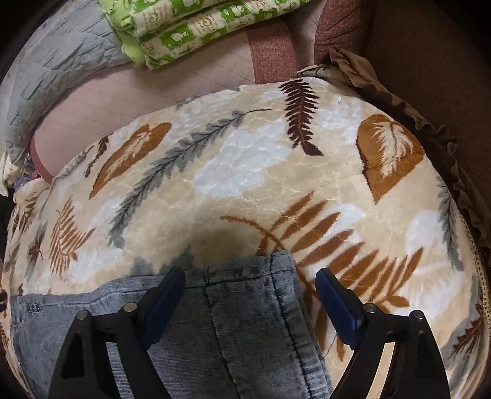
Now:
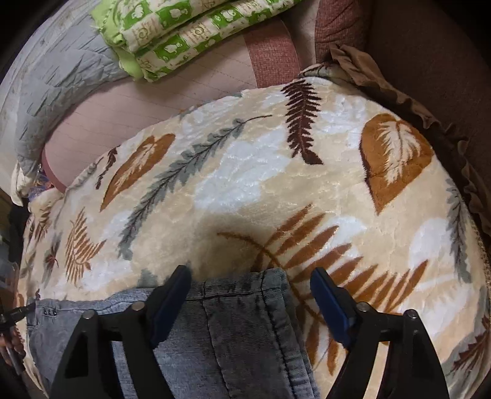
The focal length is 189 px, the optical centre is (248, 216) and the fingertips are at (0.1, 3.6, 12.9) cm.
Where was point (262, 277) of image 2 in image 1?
[270, 260]
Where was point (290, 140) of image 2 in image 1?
[290, 133]
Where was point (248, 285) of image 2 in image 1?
[255, 268]
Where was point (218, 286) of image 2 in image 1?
[224, 271]
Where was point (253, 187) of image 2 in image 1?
[256, 172]
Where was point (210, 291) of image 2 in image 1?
[215, 276]
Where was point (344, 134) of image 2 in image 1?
[341, 130]
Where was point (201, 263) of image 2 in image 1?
[202, 248]
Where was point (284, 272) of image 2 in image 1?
[291, 255]
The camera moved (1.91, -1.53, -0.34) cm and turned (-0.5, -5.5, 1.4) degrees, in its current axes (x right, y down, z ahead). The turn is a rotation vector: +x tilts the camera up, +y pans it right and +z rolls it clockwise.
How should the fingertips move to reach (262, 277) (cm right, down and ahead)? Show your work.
In image 1: (270, 260)
Lens distortion: small
Without the rotation = (270, 260) rotated by (0.5, 5.5, -1.4) degrees = (290, 258)
Shift in x = 290 - 262 = 28 px
Pixels from centre = 290 - 248 = 42 px
Depth = (focal length * move right - pixels from centre * move ahead) / shift = (189 * 1.91 - 42 * (-0.34)) / 28 = (360.99 - (-14.28)) / 28 = 375.27 / 28 = 13.4 cm
Right of the camera ~ 1.0 cm
Down from the camera ~ 4.5 cm
From the fingertips = (right, down, depth) - fingertips = (1.0, 4.5, 13.4) - (0.1, 3.6, 12.9) = (0.9, 0.9, 0.5) cm
Between the fingers? yes
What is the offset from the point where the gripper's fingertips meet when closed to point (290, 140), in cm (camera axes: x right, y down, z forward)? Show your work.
In image 1: (290, 133)
Lens distortion: small
Without the rotation = (290, 133) rotated by (0.5, 5.5, -1.4) degrees = (308, 128)
Shift in x = 308 - 290 = 18 px
Pixels from centre = 308 - 248 = 60 px
Depth = (focal length * move right - pixels from centre * move ahead) / shift = (189 * 1.91 - 60 * (-0.34)) / 18 = (360.99 - (-20.4)) / 18 = 381.39 / 18 = 21.2 cm
Right of the camera ~ 5.1 cm
Down from the camera ~ -9.2 cm
From the fingertips = (right, down, depth) - fingertips = (5.1, -9.2, 21.2) - (0.1, 3.6, 12.9) = (5.0, -12.8, 8.3) cm
Between the fingers? no
